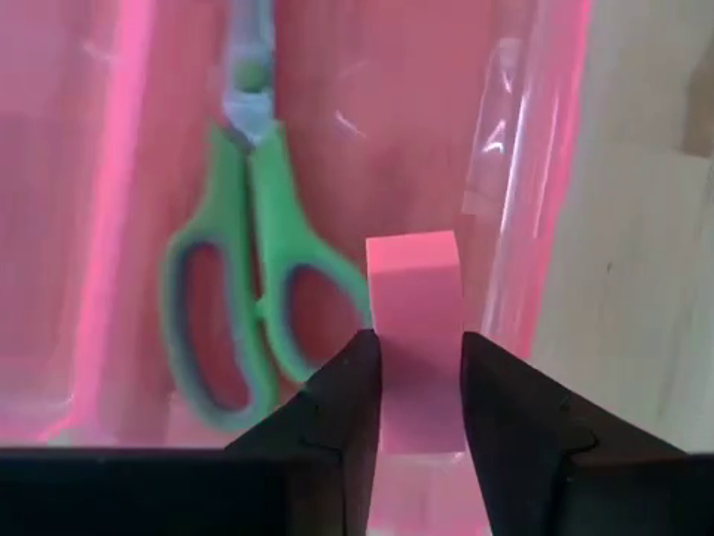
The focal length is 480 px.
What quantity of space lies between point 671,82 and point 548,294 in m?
0.081

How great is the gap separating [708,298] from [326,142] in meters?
0.141

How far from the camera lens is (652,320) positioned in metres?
0.159

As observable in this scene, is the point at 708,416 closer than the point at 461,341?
No

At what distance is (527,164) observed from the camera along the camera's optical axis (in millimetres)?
157

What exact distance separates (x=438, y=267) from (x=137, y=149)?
0.399 ft

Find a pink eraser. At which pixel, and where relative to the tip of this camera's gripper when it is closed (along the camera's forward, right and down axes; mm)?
(412, 304), offset (-12, -5, -13)

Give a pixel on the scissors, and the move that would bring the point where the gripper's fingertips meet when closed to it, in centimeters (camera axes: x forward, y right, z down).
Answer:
(246, 283), offset (5.4, -5.3, -1.5)

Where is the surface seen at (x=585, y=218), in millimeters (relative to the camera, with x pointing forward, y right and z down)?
(158, 77, -17)

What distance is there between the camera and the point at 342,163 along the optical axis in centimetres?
16.1

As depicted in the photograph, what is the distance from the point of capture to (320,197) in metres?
0.162

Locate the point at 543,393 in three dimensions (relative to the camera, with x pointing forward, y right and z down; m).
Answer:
(0.073, 0.029, 0.019)

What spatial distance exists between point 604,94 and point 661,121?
0.021 meters

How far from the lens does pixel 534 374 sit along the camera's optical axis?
8.0cm

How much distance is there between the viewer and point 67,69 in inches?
6.54

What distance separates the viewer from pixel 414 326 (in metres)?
0.097

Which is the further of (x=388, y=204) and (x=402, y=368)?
(x=388, y=204)

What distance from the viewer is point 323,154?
0.530ft
